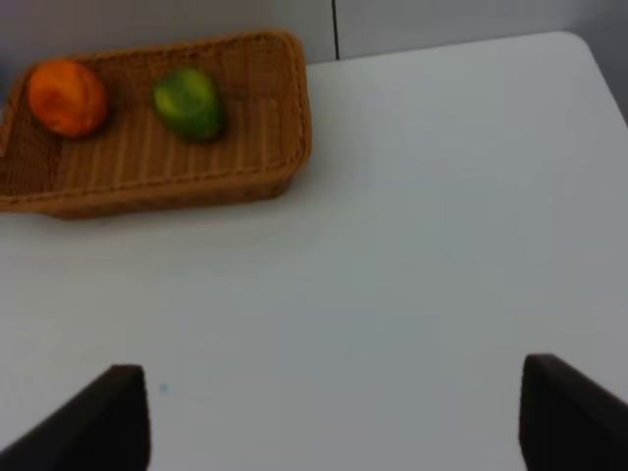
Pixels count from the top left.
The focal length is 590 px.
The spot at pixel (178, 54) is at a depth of 60.3 centimetres.
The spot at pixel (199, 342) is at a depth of 49.3 centimetres.
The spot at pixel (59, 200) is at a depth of 51.7 centimetres.
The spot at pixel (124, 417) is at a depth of 10.7 centimetres.
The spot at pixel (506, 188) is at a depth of 54.4 centimetres.
